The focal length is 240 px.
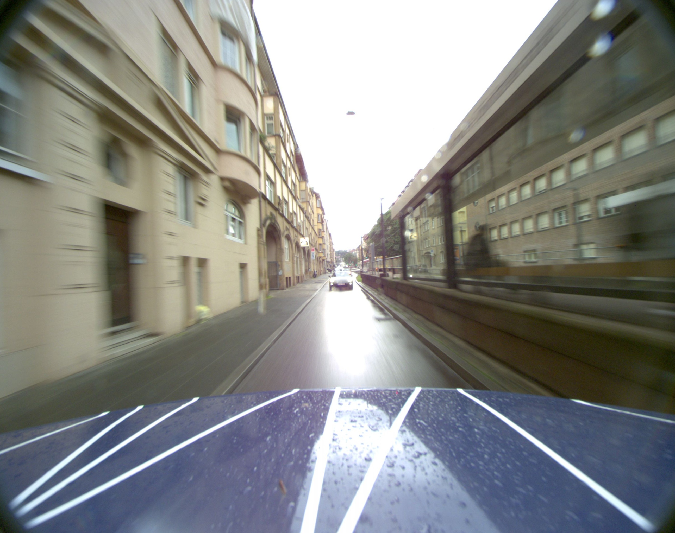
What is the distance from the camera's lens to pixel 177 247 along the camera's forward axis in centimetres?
633

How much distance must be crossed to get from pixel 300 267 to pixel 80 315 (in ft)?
73.7

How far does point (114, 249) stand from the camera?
4968 mm

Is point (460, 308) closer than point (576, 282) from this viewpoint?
No

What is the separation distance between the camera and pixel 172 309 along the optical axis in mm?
5705

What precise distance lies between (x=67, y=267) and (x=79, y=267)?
0.16 metres

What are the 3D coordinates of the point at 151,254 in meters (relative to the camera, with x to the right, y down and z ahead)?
(-4.23, -0.33, 5.36)

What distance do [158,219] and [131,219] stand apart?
0.49 m

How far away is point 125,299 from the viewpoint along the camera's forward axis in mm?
5161

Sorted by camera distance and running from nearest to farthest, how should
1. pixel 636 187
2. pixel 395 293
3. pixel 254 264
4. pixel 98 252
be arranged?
pixel 636 187
pixel 98 252
pixel 395 293
pixel 254 264

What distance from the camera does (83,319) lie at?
12.3 feet

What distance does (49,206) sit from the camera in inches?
134

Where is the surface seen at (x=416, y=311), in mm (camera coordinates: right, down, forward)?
(2204, 1208, 6744)

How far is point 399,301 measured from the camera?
8.67m

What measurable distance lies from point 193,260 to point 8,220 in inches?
153

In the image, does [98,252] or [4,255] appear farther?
[98,252]

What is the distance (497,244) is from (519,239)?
350cm

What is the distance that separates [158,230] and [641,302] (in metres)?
7.55

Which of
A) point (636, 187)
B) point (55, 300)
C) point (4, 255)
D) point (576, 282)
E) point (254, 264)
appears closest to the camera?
point (636, 187)

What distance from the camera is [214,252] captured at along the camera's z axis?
320 inches

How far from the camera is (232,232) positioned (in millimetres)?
10210

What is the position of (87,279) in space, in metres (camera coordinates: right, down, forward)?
(-4.09, 0.17, 3.85)

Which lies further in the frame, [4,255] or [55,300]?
[55,300]
